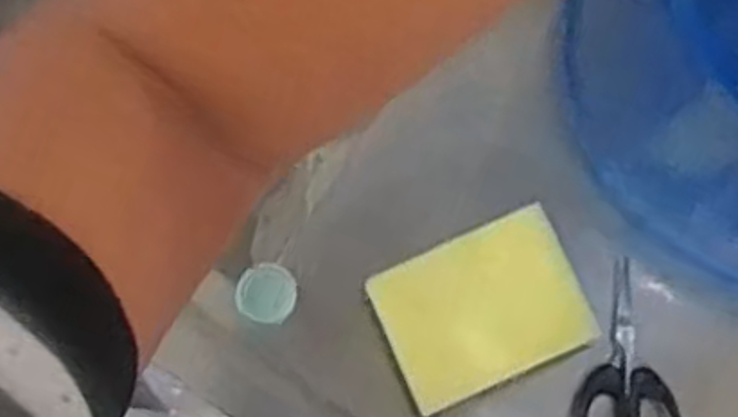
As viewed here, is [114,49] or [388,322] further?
[388,322]

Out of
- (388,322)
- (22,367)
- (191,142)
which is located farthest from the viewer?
(388,322)

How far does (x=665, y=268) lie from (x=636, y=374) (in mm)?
60

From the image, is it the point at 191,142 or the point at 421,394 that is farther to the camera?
the point at 421,394

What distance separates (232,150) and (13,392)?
0.089m

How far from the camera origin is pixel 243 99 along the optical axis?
0.264 meters

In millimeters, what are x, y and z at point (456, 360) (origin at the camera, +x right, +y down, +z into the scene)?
(45, 78, 567)

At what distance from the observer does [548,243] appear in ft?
1.868

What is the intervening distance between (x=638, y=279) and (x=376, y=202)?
148 mm

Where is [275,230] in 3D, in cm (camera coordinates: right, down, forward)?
(-5.1, 1.2, 59.2)

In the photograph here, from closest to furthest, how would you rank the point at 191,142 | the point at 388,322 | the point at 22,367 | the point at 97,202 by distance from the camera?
the point at 22,367 → the point at 97,202 → the point at 191,142 → the point at 388,322

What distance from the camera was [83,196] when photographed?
0.233 m

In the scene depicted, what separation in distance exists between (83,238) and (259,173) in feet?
0.221

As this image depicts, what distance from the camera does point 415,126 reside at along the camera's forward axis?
583mm

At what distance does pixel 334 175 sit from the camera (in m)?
0.588

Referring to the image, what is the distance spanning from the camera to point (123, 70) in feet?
0.802

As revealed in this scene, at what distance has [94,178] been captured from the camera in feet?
0.771

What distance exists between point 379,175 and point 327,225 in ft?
0.130

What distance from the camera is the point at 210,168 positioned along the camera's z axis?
269mm

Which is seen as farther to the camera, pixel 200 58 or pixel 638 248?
pixel 638 248

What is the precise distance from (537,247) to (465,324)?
0.055 meters

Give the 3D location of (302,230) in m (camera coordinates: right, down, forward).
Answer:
(-0.036, 0.012, 0.593)

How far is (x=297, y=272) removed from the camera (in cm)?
59.6
